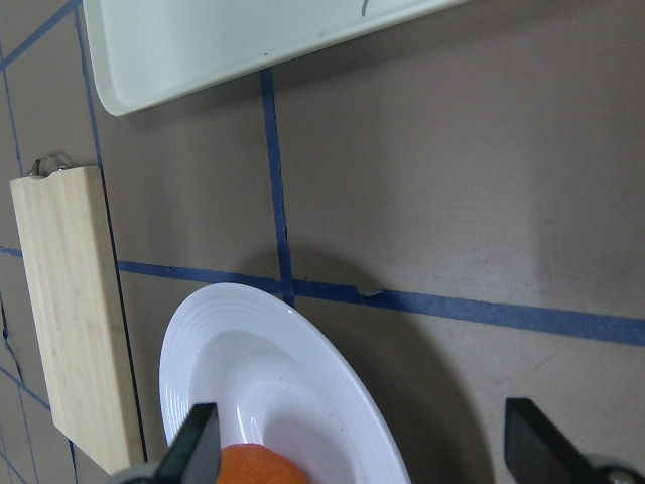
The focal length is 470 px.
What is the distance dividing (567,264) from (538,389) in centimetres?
5.4

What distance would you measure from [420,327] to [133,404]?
35.5cm

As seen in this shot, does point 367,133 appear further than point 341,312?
No

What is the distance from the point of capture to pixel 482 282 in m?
0.200

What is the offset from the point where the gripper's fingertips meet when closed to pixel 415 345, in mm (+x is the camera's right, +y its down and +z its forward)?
(32, -8, 66)

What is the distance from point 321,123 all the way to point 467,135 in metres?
0.081

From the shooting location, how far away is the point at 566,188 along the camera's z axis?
0.172 meters

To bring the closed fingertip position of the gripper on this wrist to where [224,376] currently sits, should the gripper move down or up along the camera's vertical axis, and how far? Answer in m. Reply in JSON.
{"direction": "down", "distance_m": 0.033}

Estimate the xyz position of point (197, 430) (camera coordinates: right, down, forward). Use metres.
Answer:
(-0.035, 0.051, 0.127)

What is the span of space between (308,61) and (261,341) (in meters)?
0.155

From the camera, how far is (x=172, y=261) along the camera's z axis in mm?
370

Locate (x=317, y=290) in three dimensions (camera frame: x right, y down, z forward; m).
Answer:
(-0.004, 0.028, 0.265)

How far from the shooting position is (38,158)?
51.6 cm

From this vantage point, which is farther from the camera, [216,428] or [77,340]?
[77,340]

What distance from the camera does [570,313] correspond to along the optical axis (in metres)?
0.178

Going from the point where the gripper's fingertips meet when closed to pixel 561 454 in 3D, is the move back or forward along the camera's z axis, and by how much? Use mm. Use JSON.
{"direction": "back", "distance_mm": 48}

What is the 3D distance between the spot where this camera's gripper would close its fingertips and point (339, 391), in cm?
5.9

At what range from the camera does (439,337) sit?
0.217 metres

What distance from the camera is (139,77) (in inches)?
13.85

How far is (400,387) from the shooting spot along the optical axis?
23.6 cm

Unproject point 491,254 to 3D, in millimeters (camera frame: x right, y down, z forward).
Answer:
(69, 5, 195)

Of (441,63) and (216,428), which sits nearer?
(216,428)

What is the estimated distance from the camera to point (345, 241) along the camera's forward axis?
0.247 meters

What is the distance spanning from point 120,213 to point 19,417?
61.0 centimetres

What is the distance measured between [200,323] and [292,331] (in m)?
0.089

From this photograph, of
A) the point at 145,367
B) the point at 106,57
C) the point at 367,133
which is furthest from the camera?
the point at 145,367

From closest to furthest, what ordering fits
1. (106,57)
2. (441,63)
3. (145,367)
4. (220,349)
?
(441,63) → (220,349) → (106,57) → (145,367)
